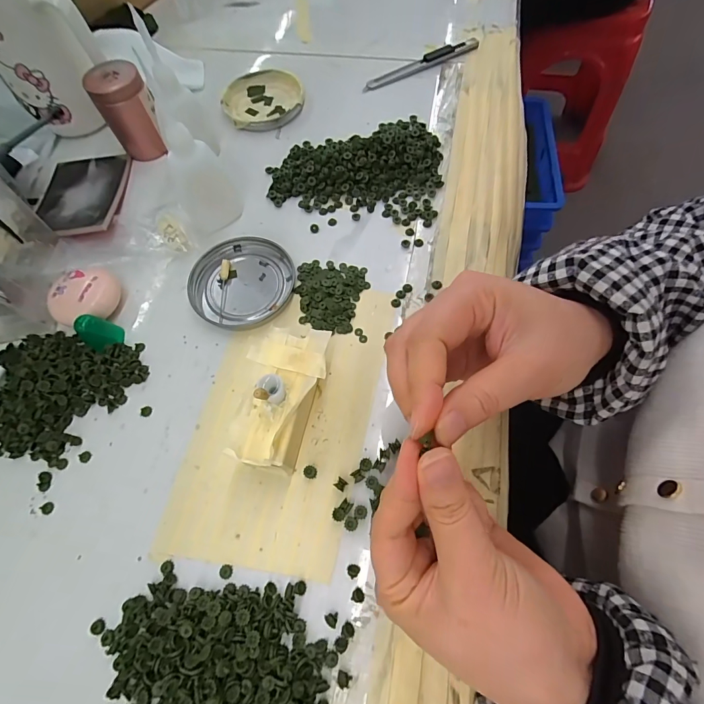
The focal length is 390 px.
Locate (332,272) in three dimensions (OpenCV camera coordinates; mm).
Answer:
(-15, -61, 299)

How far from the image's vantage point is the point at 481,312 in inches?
7.15

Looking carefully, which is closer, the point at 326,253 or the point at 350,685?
the point at 350,685

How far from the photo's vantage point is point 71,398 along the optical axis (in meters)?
0.262

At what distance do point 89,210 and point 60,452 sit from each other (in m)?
0.199

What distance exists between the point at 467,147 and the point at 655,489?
29.4 cm

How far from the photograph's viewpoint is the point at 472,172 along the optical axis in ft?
1.083

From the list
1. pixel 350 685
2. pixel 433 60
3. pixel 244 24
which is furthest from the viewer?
pixel 244 24

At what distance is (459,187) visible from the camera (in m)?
0.324

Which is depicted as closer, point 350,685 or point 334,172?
point 350,685

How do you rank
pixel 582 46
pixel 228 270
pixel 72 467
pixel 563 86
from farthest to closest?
pixel 563 86, pixel 582 46, pixel 228 270, pixel 72 467

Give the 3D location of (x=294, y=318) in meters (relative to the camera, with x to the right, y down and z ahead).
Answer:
(-0.042, -0.025, 0.288)

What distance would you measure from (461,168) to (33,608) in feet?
1.385

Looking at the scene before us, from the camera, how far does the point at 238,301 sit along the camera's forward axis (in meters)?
0.296

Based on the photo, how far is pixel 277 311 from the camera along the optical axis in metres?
0.291

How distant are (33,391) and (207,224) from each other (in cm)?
17.2

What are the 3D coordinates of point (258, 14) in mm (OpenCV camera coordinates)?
(-115, -418, 483)

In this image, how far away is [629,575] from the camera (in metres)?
0.213

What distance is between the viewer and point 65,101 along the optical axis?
352 mm

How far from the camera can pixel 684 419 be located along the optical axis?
0.679 feet

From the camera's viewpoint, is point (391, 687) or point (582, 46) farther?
point (582, 46)

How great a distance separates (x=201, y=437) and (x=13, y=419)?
12.6cm

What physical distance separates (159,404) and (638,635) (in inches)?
11.13
